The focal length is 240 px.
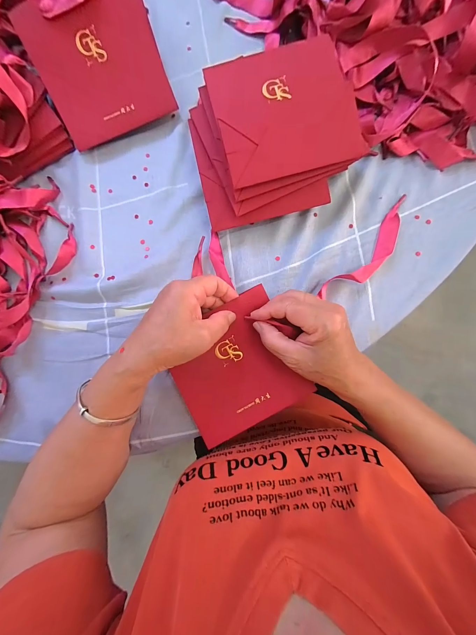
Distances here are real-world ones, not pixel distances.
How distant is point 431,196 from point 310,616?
41.3 centimetres

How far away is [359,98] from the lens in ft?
1.01

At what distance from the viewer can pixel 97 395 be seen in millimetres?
210

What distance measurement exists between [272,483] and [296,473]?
0.03m

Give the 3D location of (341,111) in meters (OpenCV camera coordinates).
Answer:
(0.106, -0.209, 0.246)

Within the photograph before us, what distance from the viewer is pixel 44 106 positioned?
0.32 metres

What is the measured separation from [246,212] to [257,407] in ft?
0.73

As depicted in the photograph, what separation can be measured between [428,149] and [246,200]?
0.779ft

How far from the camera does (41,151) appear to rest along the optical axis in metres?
0.31

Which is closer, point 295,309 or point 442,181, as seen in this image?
point 295,309

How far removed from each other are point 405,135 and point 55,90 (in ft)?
1.42

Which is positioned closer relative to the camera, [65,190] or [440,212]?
[440,212]

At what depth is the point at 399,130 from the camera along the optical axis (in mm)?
291

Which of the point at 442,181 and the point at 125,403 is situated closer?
the point at 125,403

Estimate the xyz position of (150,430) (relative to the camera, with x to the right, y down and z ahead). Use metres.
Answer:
(-0.104, 0.134, 0.287)

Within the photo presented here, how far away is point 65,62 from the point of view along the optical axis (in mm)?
286

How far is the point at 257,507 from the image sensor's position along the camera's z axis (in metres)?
0.21

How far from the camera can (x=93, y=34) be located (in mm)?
285

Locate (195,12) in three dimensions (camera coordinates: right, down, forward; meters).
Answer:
(-0.060, -0.434, 0.345)

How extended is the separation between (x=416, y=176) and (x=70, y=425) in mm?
467

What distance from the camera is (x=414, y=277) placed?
0.29 m
